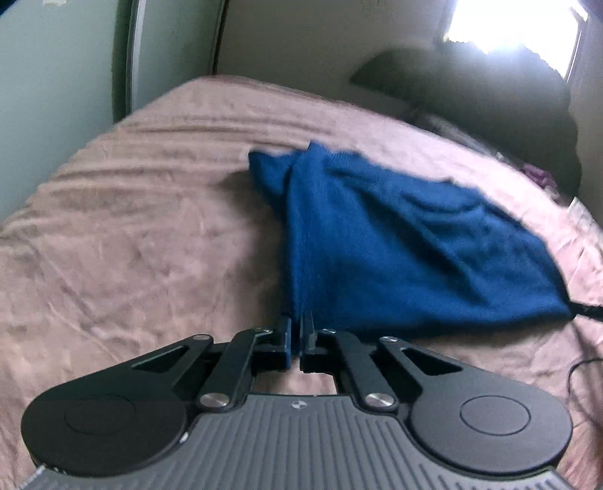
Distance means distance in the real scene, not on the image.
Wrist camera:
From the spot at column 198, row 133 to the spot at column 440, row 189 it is 34.1 cm.
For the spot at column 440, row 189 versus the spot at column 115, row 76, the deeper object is the spot at column 115, row 76.
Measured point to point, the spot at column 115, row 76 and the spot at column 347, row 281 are 86.9 cm apart.
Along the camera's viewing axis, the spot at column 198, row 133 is 32.7 cm out.
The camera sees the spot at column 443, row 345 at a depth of 17.9 cm.
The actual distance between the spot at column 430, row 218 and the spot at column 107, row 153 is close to 35.8 cm.
